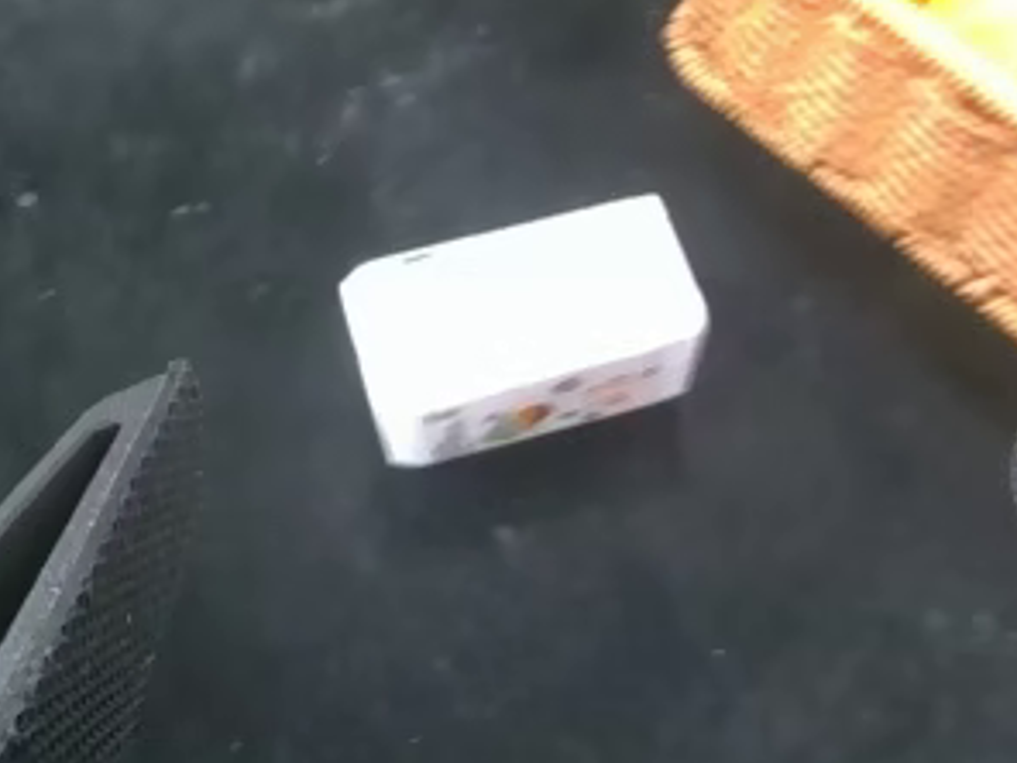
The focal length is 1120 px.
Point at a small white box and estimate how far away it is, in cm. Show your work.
Pixel: (527, 324)
Edge pixels: (363, 371), (697, 288)
Size in pixels = √((697 − 363)² + (371 − 288)²) = 344 px
Physical size ≈ 8.4 cm
Depth = focal length × physical size / size in pixels = 1120 × 8.4 / 344 = 27.3 cm
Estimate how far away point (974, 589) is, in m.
0.29
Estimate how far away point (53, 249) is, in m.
0.31
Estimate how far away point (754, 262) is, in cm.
32.4
